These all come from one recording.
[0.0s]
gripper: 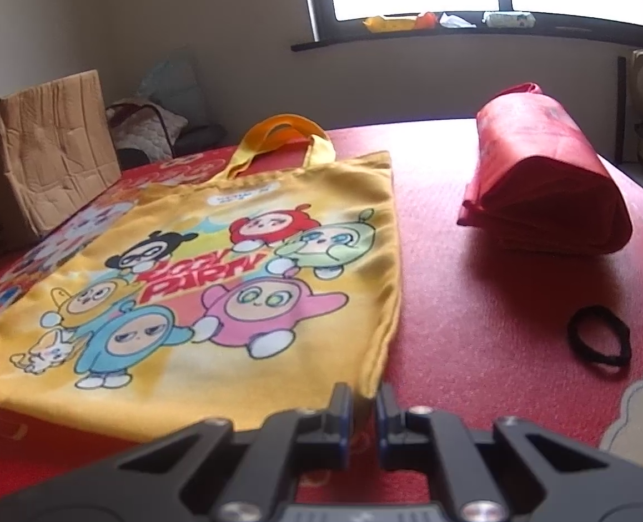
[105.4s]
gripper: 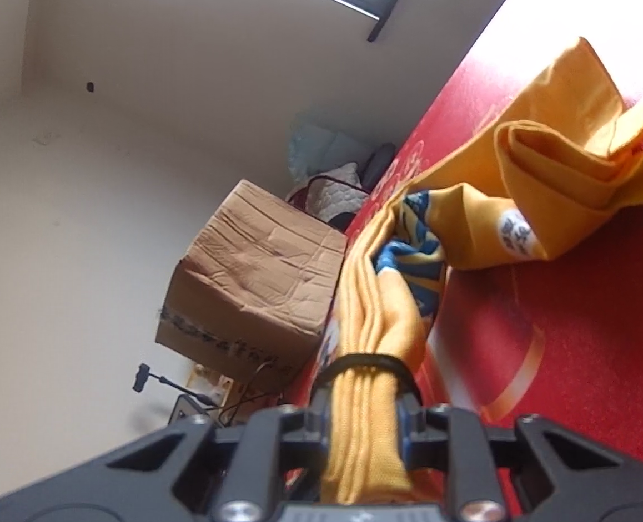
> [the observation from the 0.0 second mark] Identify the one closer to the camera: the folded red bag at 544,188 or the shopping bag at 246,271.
folded red bag
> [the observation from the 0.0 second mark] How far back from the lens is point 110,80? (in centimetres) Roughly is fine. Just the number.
145
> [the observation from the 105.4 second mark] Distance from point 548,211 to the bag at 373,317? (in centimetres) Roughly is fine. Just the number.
8
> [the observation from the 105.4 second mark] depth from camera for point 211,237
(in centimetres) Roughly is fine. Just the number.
66
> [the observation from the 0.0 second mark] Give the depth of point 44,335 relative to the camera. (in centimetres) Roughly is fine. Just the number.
26
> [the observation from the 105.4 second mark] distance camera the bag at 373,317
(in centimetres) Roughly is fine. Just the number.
16
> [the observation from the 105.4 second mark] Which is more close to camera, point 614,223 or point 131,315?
point 614,223
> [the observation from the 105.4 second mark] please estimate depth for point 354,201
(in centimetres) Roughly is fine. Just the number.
130
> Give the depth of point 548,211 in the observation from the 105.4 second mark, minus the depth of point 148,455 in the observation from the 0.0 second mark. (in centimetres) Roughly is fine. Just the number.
7
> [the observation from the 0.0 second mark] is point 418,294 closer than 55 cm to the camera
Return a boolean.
True
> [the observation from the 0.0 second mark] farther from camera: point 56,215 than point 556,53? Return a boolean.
False
